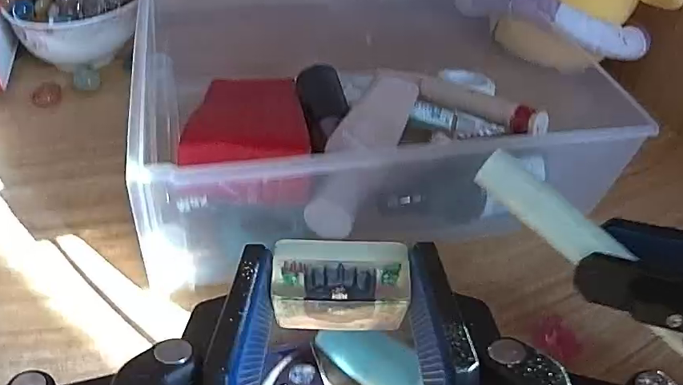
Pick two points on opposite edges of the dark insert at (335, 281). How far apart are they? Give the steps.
Physical size ≈ 1.7 cm
Edge pixels: (304, 278), (375, 285)
Size in the image = √((375 - 304)² + (285 - 278)²) = 71 px
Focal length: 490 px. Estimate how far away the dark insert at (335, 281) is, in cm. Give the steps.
Depth = focal length × physical size / size in the image = 490 × 1.7 / 71 = 11.7 cm
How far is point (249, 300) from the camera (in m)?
0.097
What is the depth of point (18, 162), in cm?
22.9
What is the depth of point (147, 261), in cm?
17.3
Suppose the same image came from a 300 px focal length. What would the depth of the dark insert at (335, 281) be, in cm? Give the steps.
Depth = focal length × physical size / size in the image = 300 × 1.7 / 71 = 7.2 cm
